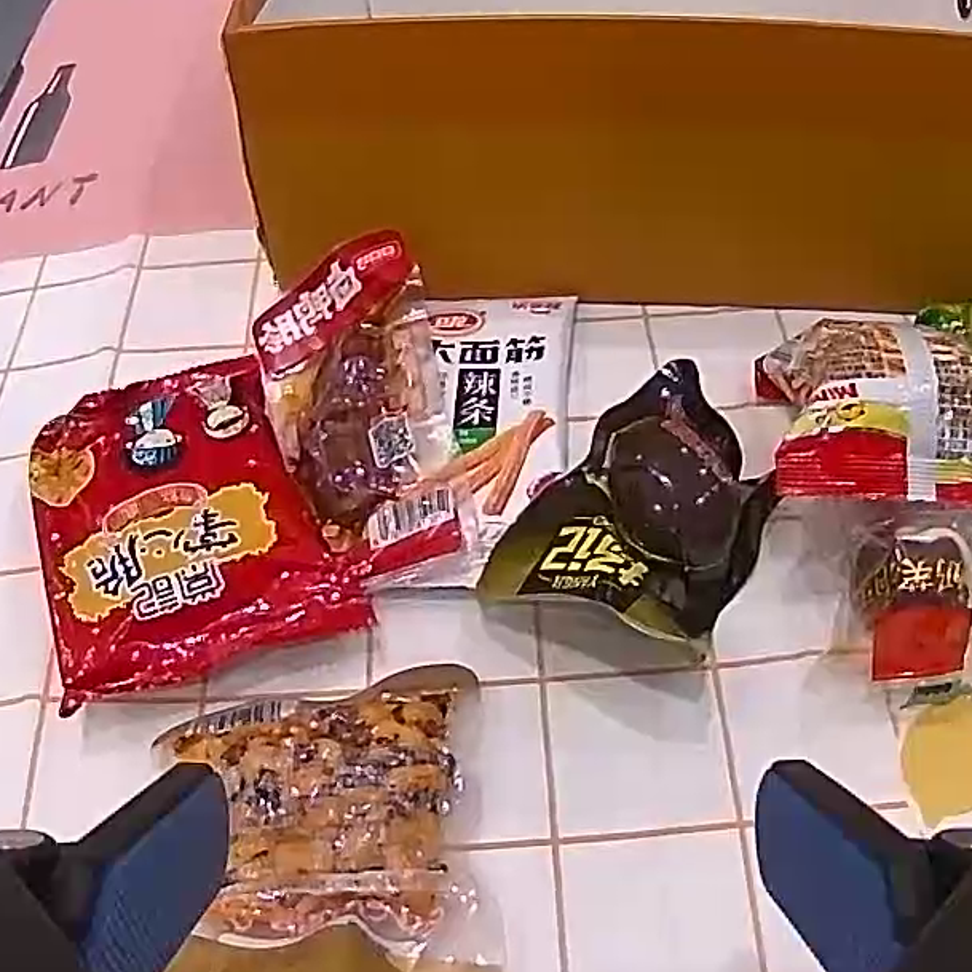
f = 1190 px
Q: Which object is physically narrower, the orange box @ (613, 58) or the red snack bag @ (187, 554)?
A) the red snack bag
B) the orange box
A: A) the red snack bag
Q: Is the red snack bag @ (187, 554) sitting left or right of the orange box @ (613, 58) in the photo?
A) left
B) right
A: A) left
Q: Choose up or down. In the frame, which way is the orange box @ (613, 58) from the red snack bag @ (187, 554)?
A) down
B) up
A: B) up
